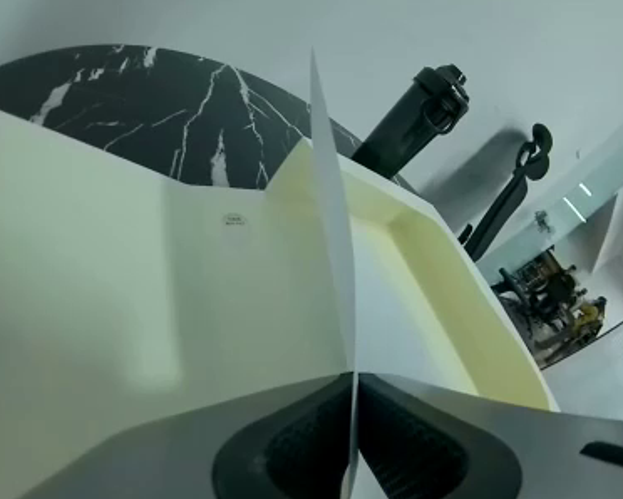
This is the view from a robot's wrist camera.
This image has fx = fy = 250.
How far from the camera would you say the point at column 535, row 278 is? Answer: 3.430 m
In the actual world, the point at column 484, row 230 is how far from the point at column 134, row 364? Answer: 0.977 m
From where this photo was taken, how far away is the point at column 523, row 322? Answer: 3.512 m
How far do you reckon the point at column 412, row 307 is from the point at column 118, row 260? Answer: 0.247 m
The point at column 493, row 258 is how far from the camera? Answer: 1.447 m
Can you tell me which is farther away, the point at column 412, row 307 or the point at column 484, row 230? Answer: The point at column 484, row 230
